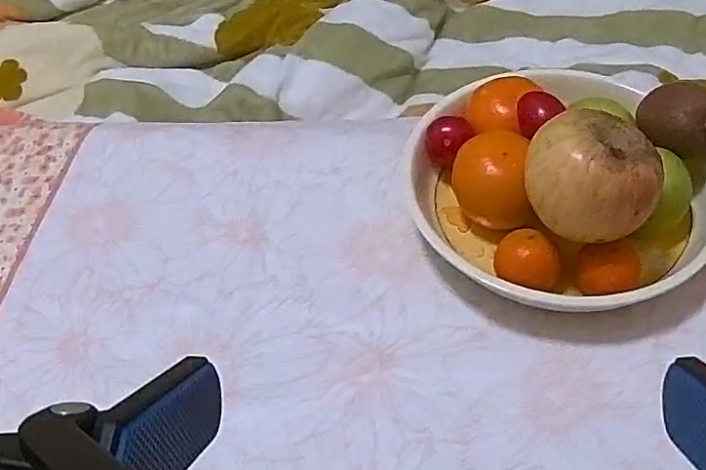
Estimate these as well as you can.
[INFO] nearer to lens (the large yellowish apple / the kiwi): large yellowish apple
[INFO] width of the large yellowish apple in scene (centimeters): 7.0
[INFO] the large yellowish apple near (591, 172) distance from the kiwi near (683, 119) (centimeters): 10.5
